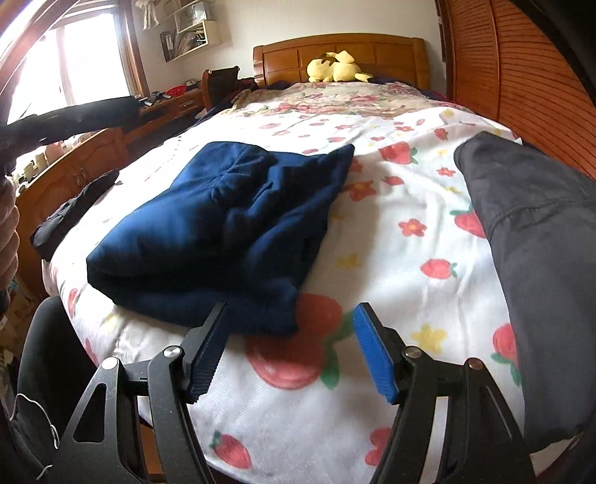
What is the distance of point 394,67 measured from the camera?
115.8 cm

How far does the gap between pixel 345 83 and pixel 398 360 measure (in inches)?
63.76

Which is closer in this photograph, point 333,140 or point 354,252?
point 354,252

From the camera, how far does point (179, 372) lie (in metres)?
0.064

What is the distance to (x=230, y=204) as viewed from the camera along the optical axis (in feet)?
0.656

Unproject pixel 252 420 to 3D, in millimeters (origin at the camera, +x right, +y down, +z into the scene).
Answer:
(-25, 103, 108)

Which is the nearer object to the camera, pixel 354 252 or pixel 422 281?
pixel 422 281

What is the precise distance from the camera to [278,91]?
1.312 m

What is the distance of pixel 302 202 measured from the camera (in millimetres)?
229

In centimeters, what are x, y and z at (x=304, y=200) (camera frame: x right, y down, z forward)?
(1.2, -5.0, 23.2)

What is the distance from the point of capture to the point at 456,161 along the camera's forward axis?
10.11 inches

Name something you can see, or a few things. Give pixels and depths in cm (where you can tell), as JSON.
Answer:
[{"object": "folded navy garment", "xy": [220, 227], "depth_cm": 18.0}, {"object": "dark grey garment", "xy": [540, 242]}, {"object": "strawberry-print bed", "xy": [391, 261], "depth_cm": 19.2}]

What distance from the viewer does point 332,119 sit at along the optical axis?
0.633m

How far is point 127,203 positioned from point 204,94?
1147mm

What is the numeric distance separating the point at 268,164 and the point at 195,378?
9.63 inches

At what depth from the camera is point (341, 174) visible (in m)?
0.277

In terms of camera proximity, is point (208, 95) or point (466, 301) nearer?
point (466, 301)

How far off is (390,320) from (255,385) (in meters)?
0.101
